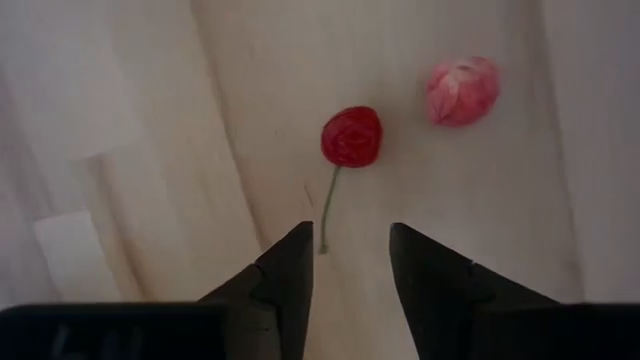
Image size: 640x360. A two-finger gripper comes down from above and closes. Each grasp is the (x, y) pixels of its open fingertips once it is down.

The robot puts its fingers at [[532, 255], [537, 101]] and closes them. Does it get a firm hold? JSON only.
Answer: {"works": false, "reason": "misses"}

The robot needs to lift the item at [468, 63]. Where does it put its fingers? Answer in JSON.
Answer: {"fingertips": [[438, 37], [480, 146]]}

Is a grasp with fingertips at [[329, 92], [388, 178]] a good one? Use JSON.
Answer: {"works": true}

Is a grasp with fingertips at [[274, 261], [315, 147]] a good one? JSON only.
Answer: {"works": false, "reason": "finger_hits_object"}

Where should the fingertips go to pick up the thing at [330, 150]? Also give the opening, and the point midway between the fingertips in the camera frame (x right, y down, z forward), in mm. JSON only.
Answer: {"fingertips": [[334, 86], [369, 190]], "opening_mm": 47, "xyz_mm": [13, -19, 140]}

